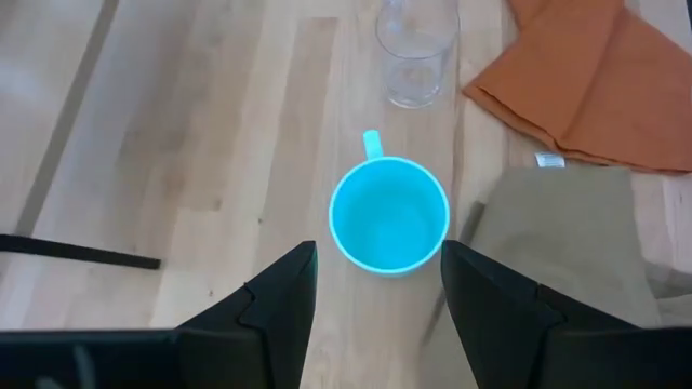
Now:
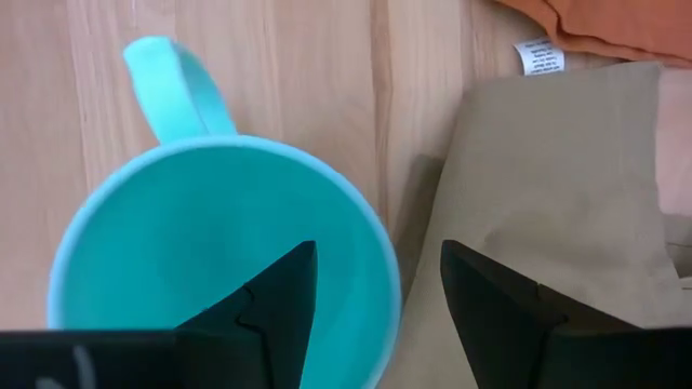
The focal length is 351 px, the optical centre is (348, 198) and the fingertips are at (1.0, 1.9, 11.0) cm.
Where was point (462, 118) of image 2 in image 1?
[498, 183]
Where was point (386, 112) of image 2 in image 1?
[458, 178]
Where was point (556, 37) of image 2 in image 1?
[555, 150]
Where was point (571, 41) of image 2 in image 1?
[566, 152]
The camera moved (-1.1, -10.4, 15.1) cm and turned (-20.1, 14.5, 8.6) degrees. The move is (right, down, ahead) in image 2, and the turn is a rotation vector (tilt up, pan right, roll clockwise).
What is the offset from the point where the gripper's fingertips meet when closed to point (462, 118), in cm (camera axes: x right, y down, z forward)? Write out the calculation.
In image 1: (498, 183)
Lens distortion: small
With the camera's turn undone = (498, 183) rotated by (20.1, -14.5, -8.6) degrees = (396, 41)
Parallax in y = 41 - 118 = -77 px
Pixels from centre = 41 - 198 = -157 px
Depth = (focal length × move down - pixels from centre × move ahead) / parallax = (351 × (-10.4) - (-157) × 15.1) / (-77) = (-3650.4 - (-2370.7)) / (-77) = -1279.7 / (-77) = 16.6 cm
Right of the camera = (x - centre x) × depth / focal length = (462 - 348) × 16.6 / 351 = 5.4 cm
Down from the camera = (y - centre y) × depth / focal length = (118 - 198) × 16.6 / 351 = -3.8 cm
Offset = (right, down, depth) - fingertips = (5.4, -3.8, 16.6) - (1.0, 1.9, 11.0) = (4.4, -5.7, 5.6) cm
Is that point where the fingertips would close? no
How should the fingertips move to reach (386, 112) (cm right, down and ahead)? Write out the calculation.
In image 1: (458, 178)
Lens distortion: small
With the camera's turn undone = (458, 178) rotated by (20.1, -14.5, -8.6) degrees = (357, 39)
Parallax in y = 39 - 112 = -73 px
Pixels from centre = 39 - 198 = -159 px
Depth = (focal length × move down - pixels from centre × move ahead) / parallax = (351 × (-10.4) - (-159) × 15.1) / (-73) = (-3650.4 - (-2400.9)) / (-73) = -1249.5 / (-73) = 17.1 cm
Right of the camera = (x - centre x) × depth / focal length = (386 - 348) × 17.1 / 351 = 1.9 cm
Down from the camera = (y - centre y) × depth / focal length = (112 - 198) × 17.1 / 351 = -4.2 cm
Offset = (right, down, depth) - fingertips = (1.9, -4.2, 17.1) - (1.0, 1.9, 11.0) = (0.9, -6.1, 6.1) cm
Is that point where the fingertips would close? no
